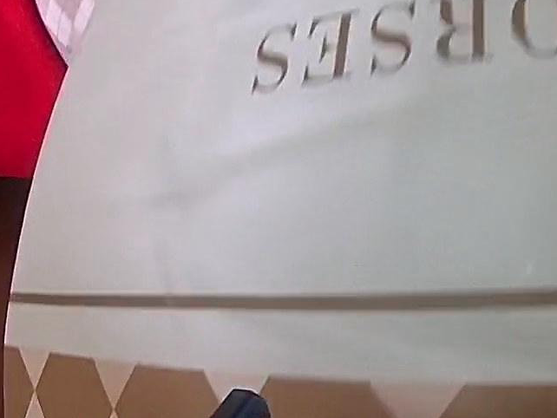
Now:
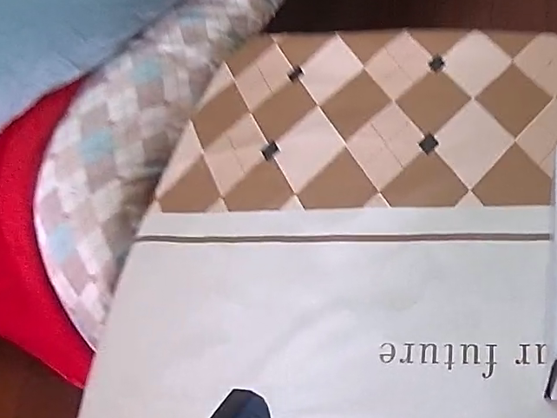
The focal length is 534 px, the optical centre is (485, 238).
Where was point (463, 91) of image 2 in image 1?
out of view
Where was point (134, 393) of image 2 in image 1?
[117, 56]
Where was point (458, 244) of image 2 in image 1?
out of view
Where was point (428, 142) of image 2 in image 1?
out of view
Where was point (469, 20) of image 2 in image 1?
out of view
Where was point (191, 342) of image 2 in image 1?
out of view
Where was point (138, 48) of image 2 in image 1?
out of view
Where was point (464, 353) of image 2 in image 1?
out of view
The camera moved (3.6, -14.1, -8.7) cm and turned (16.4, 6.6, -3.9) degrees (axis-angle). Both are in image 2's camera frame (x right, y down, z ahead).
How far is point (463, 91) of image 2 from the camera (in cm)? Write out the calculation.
Same point in image 1: out of view, so can't triangulate
Estimated depth ≈ 39.3 cm
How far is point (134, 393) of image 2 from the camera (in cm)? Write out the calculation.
Same point in image 1: (117, 56)
Lens distortion: too large to triangulate
Estimated depth ≈ 27.9 cm
